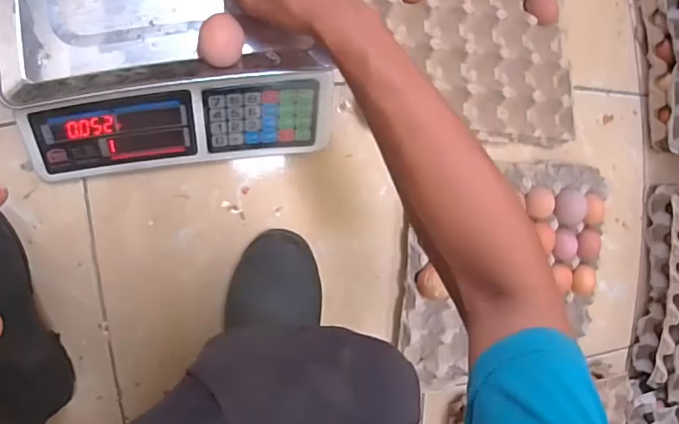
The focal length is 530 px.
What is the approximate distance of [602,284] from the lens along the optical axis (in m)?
0.761

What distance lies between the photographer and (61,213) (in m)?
0.539

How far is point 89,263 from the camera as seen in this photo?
560 millimetres

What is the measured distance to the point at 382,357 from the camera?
0.235m

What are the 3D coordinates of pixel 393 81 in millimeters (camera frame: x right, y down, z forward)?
(40, -91, 365)

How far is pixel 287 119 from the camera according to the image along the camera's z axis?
547mm

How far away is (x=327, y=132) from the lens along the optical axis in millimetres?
580

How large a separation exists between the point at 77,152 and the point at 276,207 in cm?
22.9

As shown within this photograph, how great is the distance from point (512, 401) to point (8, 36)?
1.643ft

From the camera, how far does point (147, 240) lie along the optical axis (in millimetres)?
573

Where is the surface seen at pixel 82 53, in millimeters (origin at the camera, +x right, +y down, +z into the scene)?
(-226, -154, 432)

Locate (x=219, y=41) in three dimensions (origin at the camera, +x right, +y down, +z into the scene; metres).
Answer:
(-0.099, -0.153, 0.445)

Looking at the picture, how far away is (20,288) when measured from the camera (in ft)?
1.561

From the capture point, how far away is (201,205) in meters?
0.586
